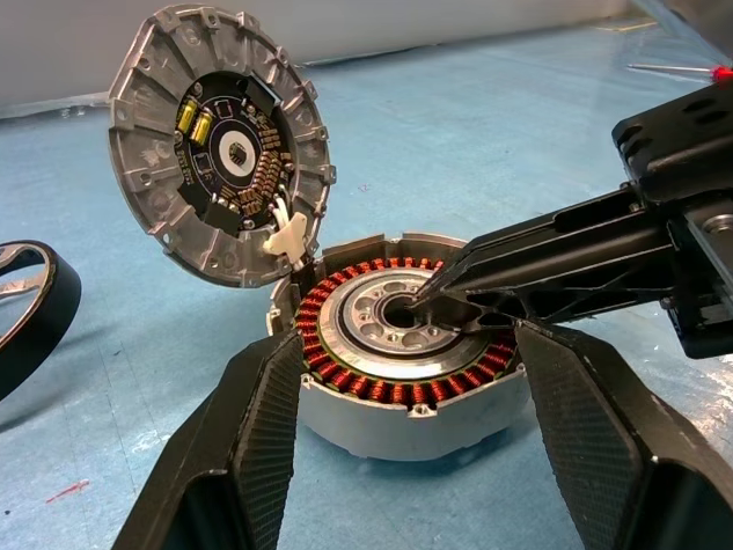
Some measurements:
Taking depth into account, what's the distance between point (288, 256) and the motor housing at (402, 398)? I need it in cm. Leave out the unit.
=> 6.6
I'd like to know which is nearer the camera: the motor housing at (402, 398) or point (4, 284).
=> motor housing at (402, 398)
From where this photo was taken, how far away is point (291, 301)? I need it in cm. Leave out the unit.
=> 16.3
What's the 3D distance point (618, 243) to point (34, 498)? I need it in cm. Leave out the unit.
=> 17.4
Point (29, 209) vs point (618, 243): is the first one farther from the camera? Reply YES or NO.
=> YES.
What's the as-the-crow-flies distance from point (4, 284) to point (291, 301)? I need it in cm. Leave out the unit.
=> 12.0
